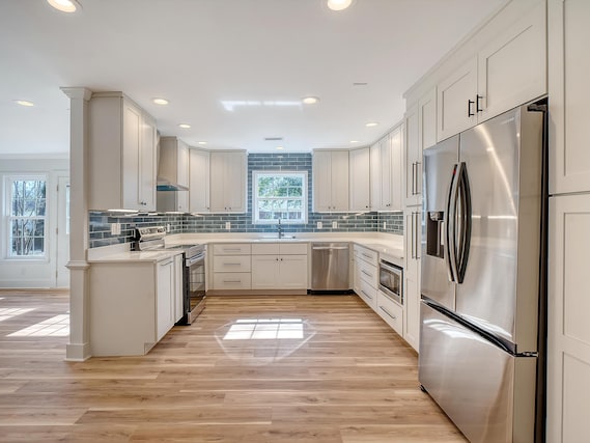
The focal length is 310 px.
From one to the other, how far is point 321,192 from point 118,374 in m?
3.83

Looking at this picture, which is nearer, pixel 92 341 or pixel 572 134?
pixel 572 134

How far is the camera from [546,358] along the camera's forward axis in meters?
1.41

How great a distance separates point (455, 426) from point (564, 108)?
71.3 inches

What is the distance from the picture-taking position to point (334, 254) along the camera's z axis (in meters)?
5.07

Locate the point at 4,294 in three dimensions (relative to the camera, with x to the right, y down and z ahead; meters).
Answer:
(-4.88, 1.22, 5.21)

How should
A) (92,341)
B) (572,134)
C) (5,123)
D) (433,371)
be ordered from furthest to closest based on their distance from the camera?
(5,123)
(92,341)
(433,371)
(572,134)

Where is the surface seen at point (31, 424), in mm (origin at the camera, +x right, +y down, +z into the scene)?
(-1620, 1250, 1911)

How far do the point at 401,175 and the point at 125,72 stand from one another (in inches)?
120

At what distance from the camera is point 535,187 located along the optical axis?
1.41 meters

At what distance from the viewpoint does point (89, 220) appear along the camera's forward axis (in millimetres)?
2879

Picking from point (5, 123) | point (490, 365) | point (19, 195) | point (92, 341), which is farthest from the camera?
point (19, 195)

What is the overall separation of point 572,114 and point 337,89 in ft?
6.06

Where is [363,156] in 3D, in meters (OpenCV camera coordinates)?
(1.12, -1.07, 5.18)

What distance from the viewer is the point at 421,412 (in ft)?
6.71

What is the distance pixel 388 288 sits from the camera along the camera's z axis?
3.43 meters

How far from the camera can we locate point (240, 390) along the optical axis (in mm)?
2275

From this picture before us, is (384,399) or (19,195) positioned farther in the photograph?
(19,195)

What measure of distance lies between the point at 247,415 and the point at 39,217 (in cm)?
577

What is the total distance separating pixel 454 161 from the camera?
73.9 inches

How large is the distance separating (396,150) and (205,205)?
10.2ft

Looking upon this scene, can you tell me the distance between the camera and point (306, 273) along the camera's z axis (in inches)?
200

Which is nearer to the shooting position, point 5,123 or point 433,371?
point 433,371
